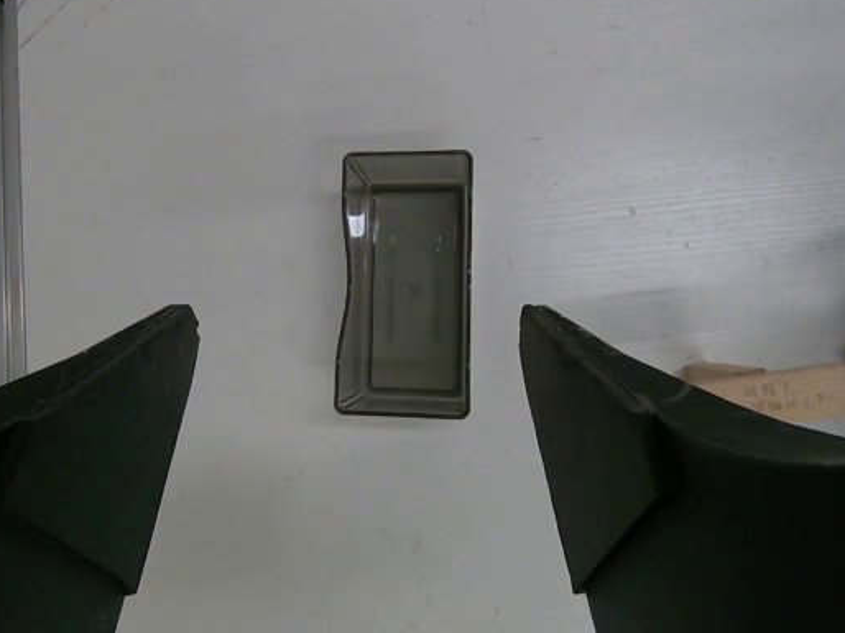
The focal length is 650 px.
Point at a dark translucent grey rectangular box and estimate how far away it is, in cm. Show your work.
Location: (408, 201)
Opposite edges: (348, 283), (468, 284)
Size in pixels = √((468 − 348)² + (284 − 283)²) = 120 px
True size ≈ 8.2 cm
Distance = focal length × true size ÷ size in pixels = 650 × 8.2 ÷ 120 = 44.4 cm
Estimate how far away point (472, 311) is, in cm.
43.8
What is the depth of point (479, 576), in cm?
41.5
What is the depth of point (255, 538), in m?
0.44
